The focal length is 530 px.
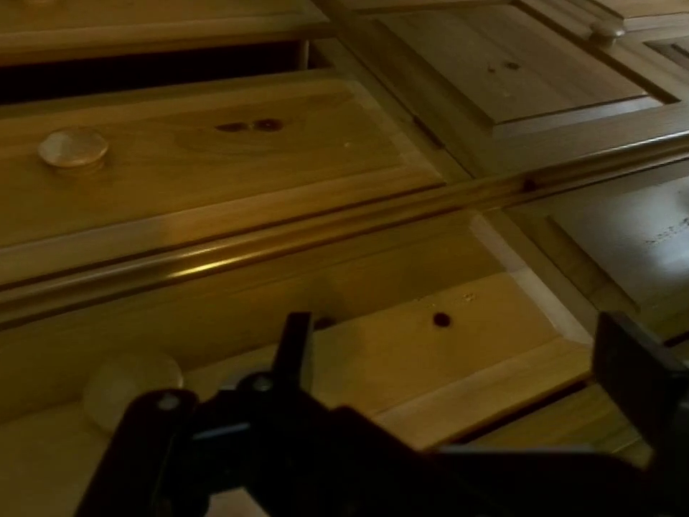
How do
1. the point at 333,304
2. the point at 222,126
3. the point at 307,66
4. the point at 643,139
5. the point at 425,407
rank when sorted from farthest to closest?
the point at 307,66 → the point at 643,139 → the point at 222,126 → the point at 333,304 → the point at 425,407

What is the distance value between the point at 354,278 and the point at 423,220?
3.24 inches

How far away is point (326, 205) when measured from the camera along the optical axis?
390 mm

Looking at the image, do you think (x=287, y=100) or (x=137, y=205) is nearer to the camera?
(x=137, y=205)

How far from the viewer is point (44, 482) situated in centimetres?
23.1

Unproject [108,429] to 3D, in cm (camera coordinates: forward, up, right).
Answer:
(24.5, -7.9, -10.9)

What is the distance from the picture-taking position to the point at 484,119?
1.716 ft

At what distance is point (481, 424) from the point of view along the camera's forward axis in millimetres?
282

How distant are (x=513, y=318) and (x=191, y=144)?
271 mm

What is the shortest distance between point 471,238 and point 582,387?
124 millimetres

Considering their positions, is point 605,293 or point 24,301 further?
point 605,293

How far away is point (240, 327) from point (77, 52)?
1.034ft

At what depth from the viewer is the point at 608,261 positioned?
0.398 meters

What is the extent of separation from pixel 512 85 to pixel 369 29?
19.2cm

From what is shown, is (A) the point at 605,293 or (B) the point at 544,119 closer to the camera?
(A) the point at 605,293

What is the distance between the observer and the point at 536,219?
16.65 inches

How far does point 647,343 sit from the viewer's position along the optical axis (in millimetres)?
133

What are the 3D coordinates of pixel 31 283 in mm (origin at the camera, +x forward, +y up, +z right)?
(314, -15, -183)

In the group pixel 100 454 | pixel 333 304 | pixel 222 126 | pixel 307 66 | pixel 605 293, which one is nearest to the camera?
pixel 100 454

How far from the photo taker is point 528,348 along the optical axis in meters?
0.314

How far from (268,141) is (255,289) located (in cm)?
15.1

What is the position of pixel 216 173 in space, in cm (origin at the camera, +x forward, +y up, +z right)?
(39.4, 6.3, -9.5)

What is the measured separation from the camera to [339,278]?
343 mm
